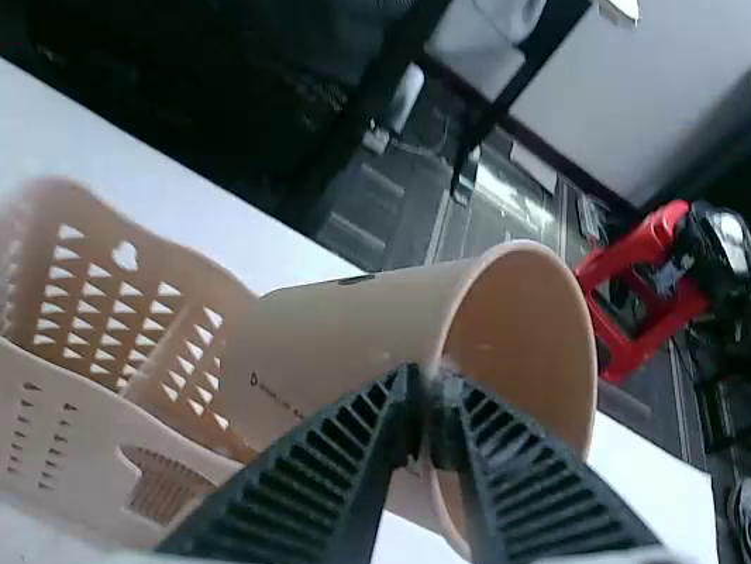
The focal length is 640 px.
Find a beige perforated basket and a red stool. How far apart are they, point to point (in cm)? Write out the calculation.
Beige perforated basket: at (117, 315), depth ≈ 35.2 cm
Red stool: at (646, 244), depth ≈ 185.5 cm
Offset across the image ≈ 77.6 cm
Depth offset = 185.5 − 35.2 = 150.3 cm
Straight-line distance = √(offset across the image² + depth offset²) = √(77.6² + 150.3²) = 169.2 cm
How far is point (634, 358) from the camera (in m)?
1.980
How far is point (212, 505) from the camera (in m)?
0.090
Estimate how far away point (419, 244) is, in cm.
182.1
